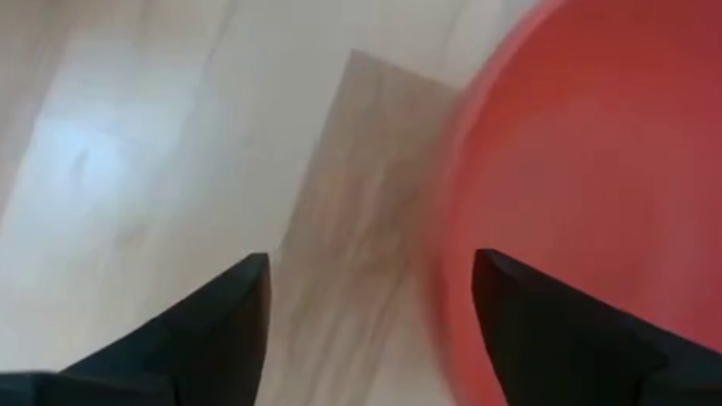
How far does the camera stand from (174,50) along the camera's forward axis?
0.528 ft

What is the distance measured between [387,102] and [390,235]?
4.6cm

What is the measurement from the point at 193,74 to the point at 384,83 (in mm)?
65

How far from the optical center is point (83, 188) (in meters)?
0.16

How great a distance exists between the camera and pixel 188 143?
0.16 meters

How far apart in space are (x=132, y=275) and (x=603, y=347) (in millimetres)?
140

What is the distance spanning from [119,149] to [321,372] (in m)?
0.10

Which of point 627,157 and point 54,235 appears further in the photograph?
point 627,157

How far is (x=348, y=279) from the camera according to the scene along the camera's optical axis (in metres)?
0.18

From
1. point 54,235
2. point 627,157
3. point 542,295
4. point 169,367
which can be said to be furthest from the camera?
point 627,157

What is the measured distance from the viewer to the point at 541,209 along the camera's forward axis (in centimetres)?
17.6

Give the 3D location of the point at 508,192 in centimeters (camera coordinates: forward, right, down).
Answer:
(17.2, 4.8, -0.4)

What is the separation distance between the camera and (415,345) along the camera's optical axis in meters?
0.18

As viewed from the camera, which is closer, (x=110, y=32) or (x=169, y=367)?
(x=169, y=367)

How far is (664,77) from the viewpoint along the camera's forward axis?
0.542 ft

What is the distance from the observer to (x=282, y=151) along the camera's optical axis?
17.0cm

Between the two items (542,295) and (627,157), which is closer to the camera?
(542,295)

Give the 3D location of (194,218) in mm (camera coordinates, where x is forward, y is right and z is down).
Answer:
(164, -55, 5)

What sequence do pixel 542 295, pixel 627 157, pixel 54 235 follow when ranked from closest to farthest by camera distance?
pixel 542 295, pixel 54 235, pixel 627 157

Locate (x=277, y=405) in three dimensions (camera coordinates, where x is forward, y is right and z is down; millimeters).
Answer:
(171, -28, 68)

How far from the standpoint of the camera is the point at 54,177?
15.4 centimetres

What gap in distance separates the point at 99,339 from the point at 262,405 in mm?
58
